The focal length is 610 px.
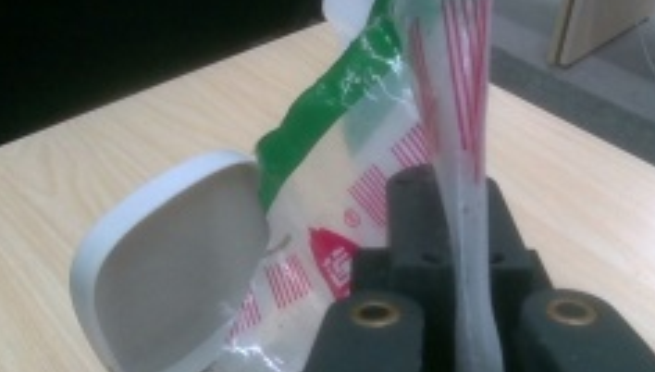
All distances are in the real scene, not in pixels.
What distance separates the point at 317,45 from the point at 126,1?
8.69 inches

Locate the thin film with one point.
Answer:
[453,117]

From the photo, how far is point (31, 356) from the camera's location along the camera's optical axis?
0.35 m

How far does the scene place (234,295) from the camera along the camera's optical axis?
22.8 cm

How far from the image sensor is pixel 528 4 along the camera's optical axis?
217.4 cm

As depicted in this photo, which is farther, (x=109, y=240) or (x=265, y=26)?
(x=265, y=26)

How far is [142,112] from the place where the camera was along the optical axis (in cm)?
52.2

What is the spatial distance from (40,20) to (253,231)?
19.81 inches

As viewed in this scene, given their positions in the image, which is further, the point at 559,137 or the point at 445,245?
the point at 559,137

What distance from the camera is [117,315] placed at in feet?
0.59

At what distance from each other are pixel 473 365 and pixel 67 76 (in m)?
0.68

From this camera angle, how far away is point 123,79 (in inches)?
27.82

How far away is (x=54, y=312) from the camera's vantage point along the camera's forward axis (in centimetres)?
37.2

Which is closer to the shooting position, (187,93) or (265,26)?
(187,93)

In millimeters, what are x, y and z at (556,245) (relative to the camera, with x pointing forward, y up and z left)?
(401, -41, -157)

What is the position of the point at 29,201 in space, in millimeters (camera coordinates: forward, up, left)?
(444, -11, 209)

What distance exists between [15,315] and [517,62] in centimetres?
176.8

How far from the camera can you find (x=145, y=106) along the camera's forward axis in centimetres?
52.9
